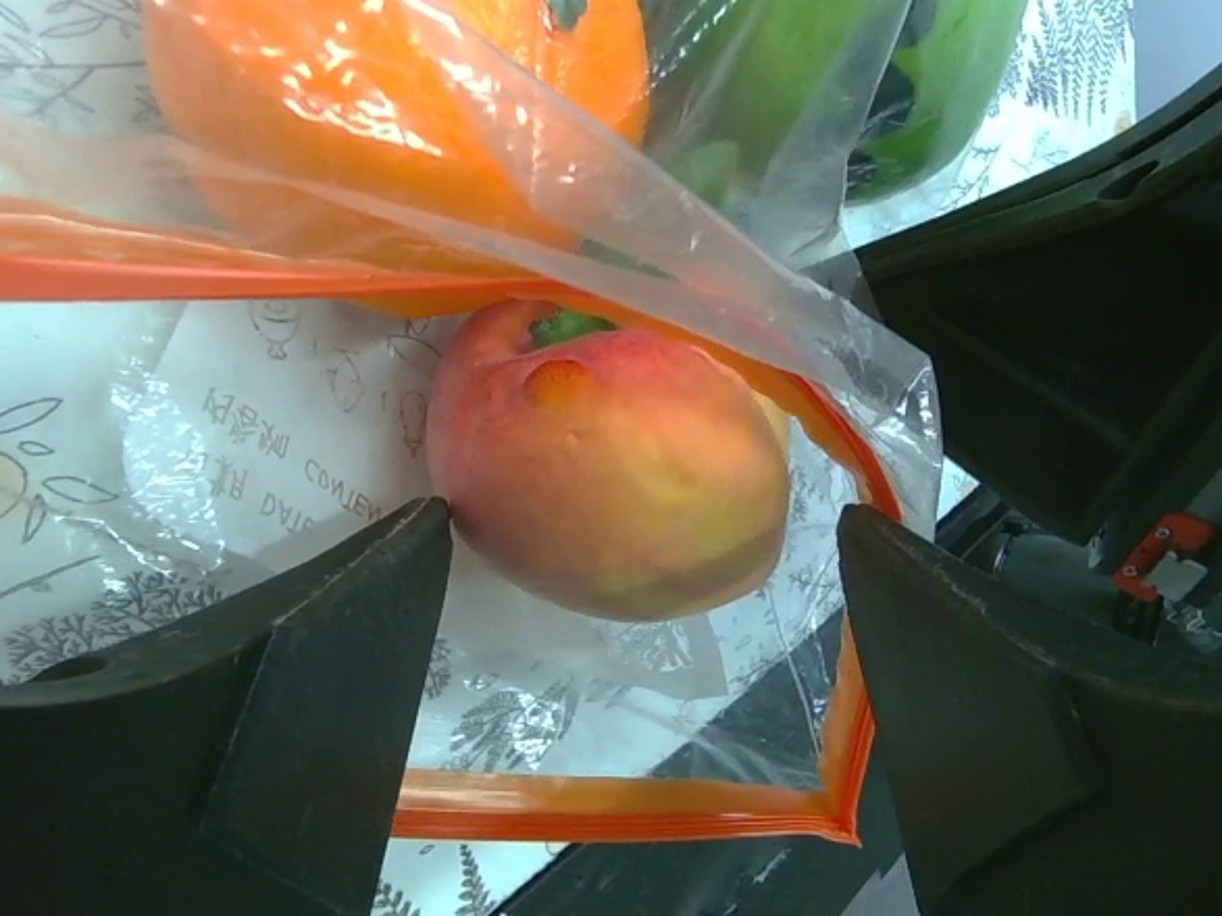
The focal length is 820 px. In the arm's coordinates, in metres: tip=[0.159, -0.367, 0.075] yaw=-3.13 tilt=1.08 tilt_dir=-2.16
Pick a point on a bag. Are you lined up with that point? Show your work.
Bag: pixel (396, 136)
Where the gripper would land, going straight down: (642, 522)
Error right in the image: about -0.051 m
Error up in the image: about 0.058 m
Image right, in the arm's axes = (cos(yaw), sin(yaw)) = (cos(-3.13), sin(-3.13)) = (-1.000, -0.012)
Image up, in the arm's axes = (-sin(yaw), cos(yaw)) = (0.012, -1.000)
Move = error right * image right + error up * image up = -0.051 * (-1.000, -0.012) + 0.058 * (0.012, -1.000) = (0.052, -0.057) m
Goal = tip + move = (0.159, -0.367) + (0.052, -0.057) = (0.211, -0.424) m
Distance to move = sqrt(0.052^2 + (-0.057)^2) = 0.077 m
Lined up (within 0.02 m)? 0.077 >= 0.02, so no
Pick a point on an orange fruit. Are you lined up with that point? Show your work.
Orange fruit: pixel (313, 57)
Where the gripper would land, going straight down: (642, 522)
Error right in the image: about -0.060 m
Error up in the image: about 0.067 m
Image right, in the arm's axes = (cos(yaw), sin(yaw)) = (cos(-3.13), sin(-3.13)) = (-1.000, -0.012)
Image up, in the arm's axes = (-sin(yaw), cos(yaw)) = (0.012, -1.000)
Move = error right * image right + error up * image up = -0.060 * (-1.000, -0.012) + 0.067 * (0.012, -1.000) = (0.061, -0.066) m
Goal = tip + move = (0.159, -0.367) + (0.061, -0.066) = (0.220, -0.433) m
Distance to move = sqrt(0.061^2 + (-0.066)^2) = 0.090 m
Lined up (within 0.02 m)? 0.090 >= 0.02, so no
